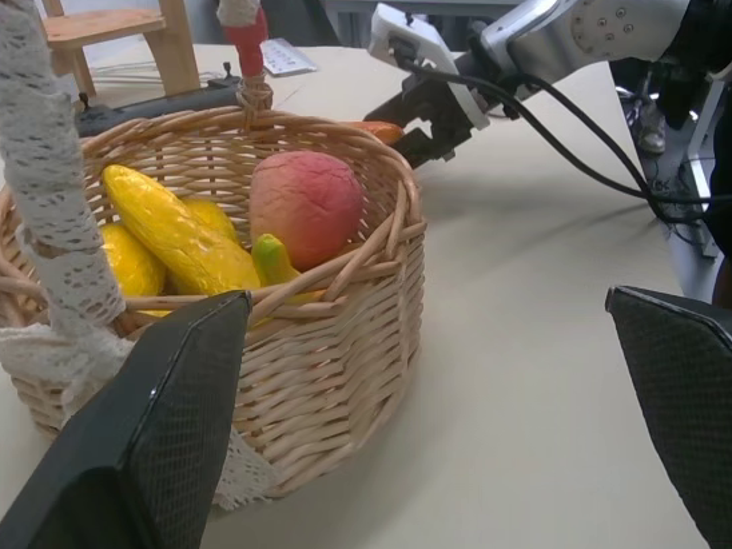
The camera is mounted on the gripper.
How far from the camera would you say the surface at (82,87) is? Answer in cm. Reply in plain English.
The distance between the lens and the surface at (82,87) is 63.2 cm.
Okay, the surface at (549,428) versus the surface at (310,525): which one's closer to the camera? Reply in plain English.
Of the surface at (549,428) and the surface at (310,525), nearest the camera position is the surface at (310,525).
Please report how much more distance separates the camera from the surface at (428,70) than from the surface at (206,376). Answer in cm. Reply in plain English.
Depth-wise, the surface at (428,70) exceeds the surface at (206,376) by 28.8 cm.
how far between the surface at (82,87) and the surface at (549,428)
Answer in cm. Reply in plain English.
A straight line from the surface at (82,87) to the surface at (549,428) would be 65.0 cm long.
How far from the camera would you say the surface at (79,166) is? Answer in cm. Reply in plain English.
Looking through the camera, the surface at (79,166) is about 13.2 cm away.
